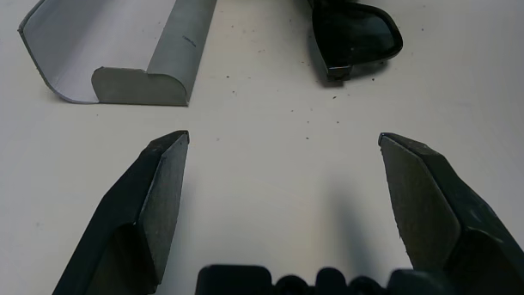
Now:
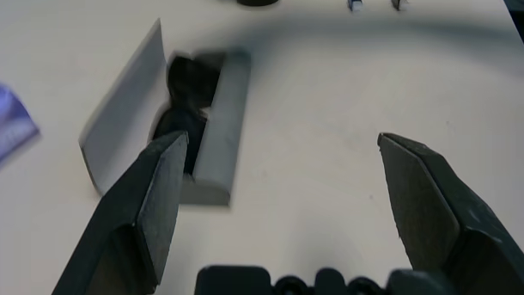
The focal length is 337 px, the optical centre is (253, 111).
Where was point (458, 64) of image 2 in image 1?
out of view
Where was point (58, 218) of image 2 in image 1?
[13, 119]
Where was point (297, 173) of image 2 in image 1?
[261, 74]
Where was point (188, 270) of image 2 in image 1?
hidden
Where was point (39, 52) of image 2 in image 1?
out of view
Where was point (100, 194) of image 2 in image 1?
[56, 96]
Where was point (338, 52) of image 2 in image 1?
out of view
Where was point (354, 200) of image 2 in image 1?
[316, 99]
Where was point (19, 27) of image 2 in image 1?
out of view
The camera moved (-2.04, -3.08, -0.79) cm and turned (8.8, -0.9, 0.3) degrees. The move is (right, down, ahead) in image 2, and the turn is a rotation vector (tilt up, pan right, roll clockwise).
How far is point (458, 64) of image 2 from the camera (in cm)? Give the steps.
Match in image 1: out of view, so can't triangulate
Depth by eye ≈ 30.2 cm
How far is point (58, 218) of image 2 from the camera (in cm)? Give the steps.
Match in image 1: (13, 119)
Lens distortion: too large to triangulate
Depth by eye ≈ 20.5 cm
